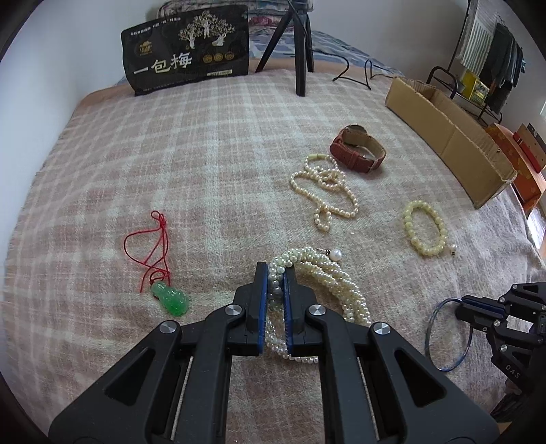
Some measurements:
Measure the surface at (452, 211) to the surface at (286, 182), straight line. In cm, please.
The distance is about 20.2 cm.
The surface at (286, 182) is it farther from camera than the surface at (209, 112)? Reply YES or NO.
NO.
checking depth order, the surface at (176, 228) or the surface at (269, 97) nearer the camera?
The surface at (176, 228), it seems.
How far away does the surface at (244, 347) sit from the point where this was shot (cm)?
Roughly 6.3 cm from the viewpoint.
